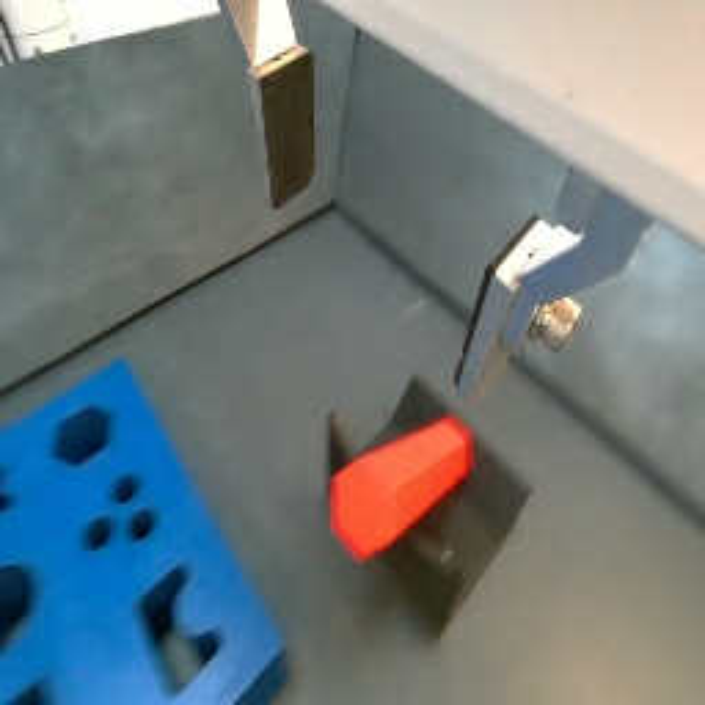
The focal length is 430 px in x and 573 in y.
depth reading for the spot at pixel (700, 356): 14.6 in.
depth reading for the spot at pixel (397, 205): 21.2 in.
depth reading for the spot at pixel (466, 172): 19.6 in.
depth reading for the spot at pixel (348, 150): 23.2 in.
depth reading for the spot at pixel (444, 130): 20.4 in.
